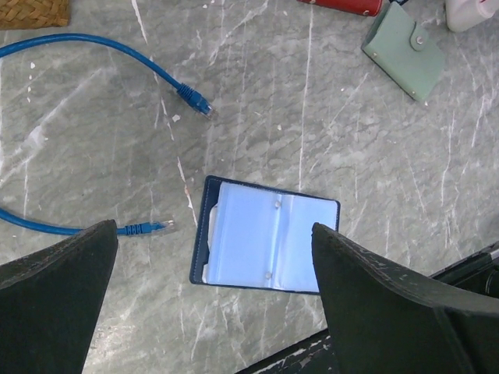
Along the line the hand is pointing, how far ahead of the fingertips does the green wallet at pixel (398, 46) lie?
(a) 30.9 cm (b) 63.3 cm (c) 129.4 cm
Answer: (a)
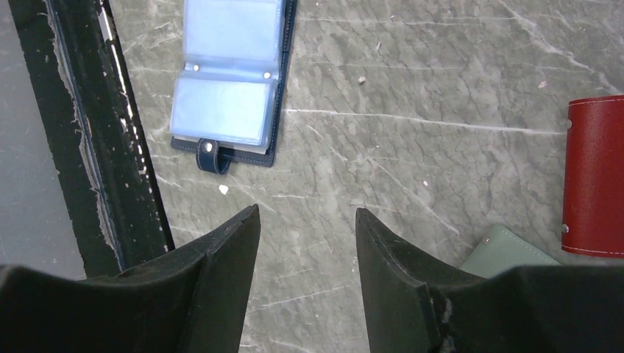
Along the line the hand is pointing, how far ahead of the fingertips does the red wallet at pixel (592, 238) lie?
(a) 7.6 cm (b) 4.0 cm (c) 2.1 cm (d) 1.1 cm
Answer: (c)
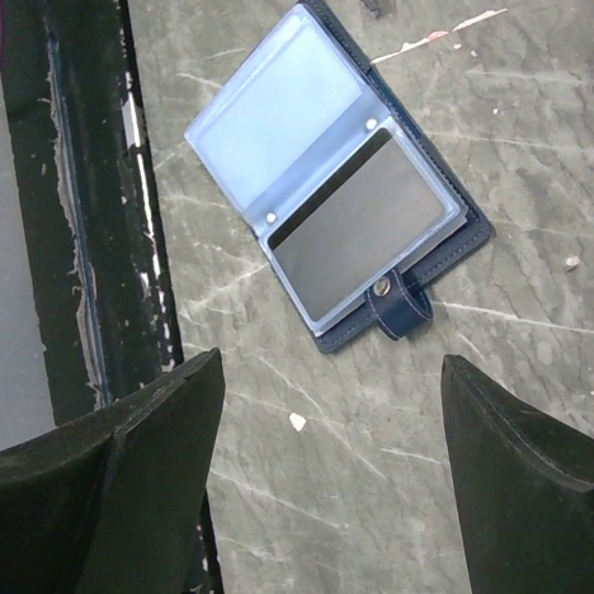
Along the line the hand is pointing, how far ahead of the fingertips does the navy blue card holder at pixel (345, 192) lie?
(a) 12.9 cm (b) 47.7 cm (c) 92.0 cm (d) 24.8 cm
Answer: (a)
